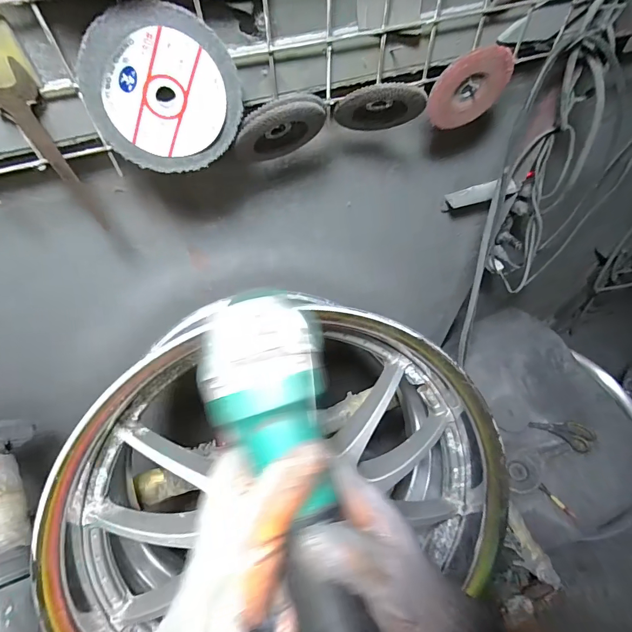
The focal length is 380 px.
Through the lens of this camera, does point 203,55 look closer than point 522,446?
Yes

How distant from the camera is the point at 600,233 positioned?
3.217 ft

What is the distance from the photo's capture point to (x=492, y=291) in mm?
1053

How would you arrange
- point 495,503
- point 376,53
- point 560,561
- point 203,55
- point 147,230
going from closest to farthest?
point 203,55 < point 376,53 < point 495,503 < point 147,230 < point 560,561

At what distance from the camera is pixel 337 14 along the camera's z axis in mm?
338

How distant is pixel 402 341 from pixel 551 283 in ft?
3.579

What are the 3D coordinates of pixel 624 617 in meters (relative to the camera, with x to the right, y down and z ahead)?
(0.807, 0.789, 1.003)

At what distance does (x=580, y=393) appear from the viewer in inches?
37.00

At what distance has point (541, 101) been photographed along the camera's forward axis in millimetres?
512

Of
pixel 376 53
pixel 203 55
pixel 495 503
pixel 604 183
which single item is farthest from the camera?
pixel 604 183

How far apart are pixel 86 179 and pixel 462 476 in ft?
1.810

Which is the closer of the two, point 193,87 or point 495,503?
point 193,87

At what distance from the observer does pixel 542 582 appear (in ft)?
1.621

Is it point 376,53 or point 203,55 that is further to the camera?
point 376,53

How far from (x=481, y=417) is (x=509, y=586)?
9.98 inches

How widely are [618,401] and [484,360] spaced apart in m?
0.314

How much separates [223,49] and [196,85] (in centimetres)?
3.4

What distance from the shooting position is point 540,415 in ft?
2.980

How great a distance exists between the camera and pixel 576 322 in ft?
4.339

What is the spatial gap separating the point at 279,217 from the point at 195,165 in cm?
20.3

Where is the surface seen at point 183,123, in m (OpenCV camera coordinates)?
(-0.112, -0.164, 0.327)

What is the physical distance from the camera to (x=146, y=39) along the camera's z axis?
28.0 cm

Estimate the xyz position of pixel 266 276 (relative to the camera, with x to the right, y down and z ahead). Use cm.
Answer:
(-8.2, -6.5, 62.7)
